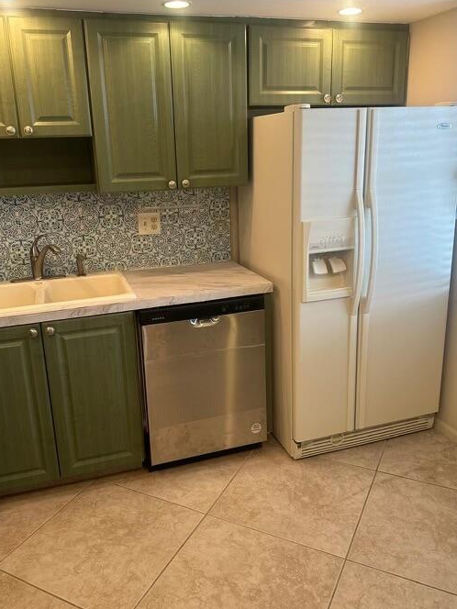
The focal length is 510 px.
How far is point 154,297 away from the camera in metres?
2.31

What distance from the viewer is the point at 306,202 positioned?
2257 mm

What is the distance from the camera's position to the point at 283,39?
8.24 ft

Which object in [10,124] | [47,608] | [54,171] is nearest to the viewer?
[47,608]

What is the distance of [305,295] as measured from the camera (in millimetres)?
2375

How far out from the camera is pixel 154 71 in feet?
7.76

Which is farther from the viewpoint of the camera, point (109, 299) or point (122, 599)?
point (109, 299)

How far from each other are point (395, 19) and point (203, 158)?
4.04ft

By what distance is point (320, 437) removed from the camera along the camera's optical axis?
2634mm

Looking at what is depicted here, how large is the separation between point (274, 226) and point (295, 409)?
908 millimetres

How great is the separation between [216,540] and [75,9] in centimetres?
235

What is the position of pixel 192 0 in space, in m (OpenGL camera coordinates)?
(-0.16, 1.31, -2.16)

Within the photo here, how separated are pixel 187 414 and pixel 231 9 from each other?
1910mm

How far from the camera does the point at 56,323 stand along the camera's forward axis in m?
2.20

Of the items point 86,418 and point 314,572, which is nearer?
point 314,572

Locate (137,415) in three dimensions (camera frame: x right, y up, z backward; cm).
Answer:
(-44, -53, -246)

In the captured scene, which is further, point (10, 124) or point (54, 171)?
point (54, 171)

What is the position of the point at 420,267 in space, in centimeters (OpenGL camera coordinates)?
(96, 19, -256)

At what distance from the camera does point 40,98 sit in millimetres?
2255

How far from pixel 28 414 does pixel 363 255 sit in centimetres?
169

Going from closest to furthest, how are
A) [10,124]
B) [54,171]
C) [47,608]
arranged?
[47,608] < [10,124] < [54,171]

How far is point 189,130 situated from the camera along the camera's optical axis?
2.50m

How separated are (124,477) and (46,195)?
149 cm
